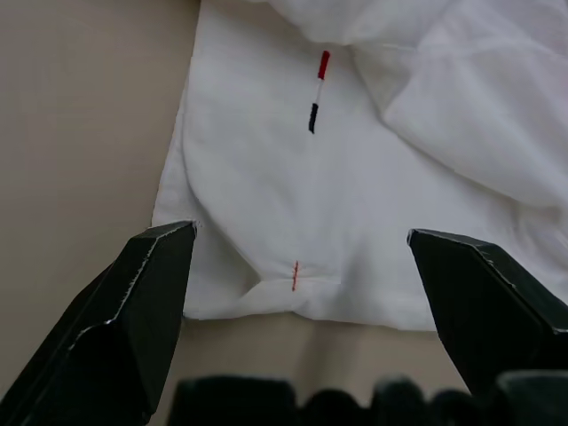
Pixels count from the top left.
Operator: Range to point (500, 234)? Use centimeters.
Robot: Approx. 19.6 centimetres
Operator: Range to point (267, 238)? Use centimeters.
Robot: Approx. 11.6 centimetres
Operator: Range to point (288, 128)? Use centimeters.
Robot: Approx. 12.9 centimetres
Operator: Range to point (253, 327)? Use centimeters.
Robot: Approx. 12.1 centimetres
Operator: Range to point (473, 264)? Use centimeters.
Robot: Approx. 7.2 centimetres
